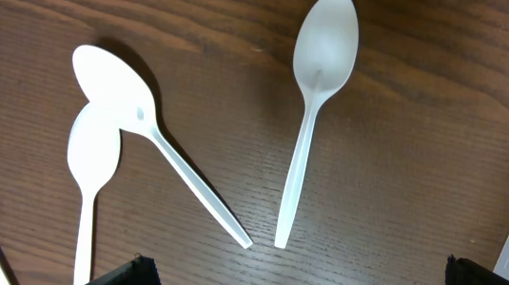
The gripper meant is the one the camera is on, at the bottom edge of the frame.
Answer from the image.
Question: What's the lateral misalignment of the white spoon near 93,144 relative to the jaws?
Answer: Centering the tool tip on the white spoon near 93,144 calls for a sideways translation of 143mm left.

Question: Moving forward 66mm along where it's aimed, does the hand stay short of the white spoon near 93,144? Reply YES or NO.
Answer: YES.

